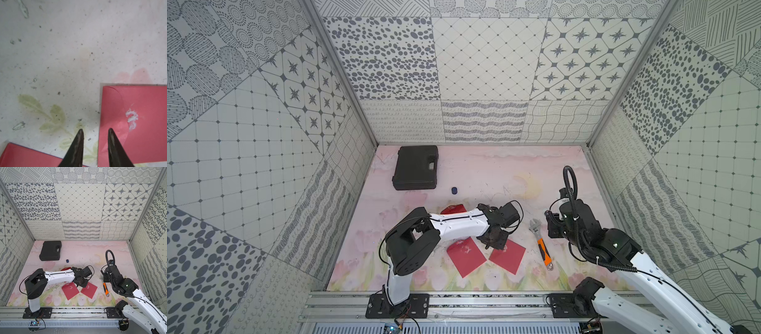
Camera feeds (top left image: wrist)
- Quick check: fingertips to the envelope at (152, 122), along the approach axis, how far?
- Around 2.0 cm forward.
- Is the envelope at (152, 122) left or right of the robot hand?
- The answer is right.
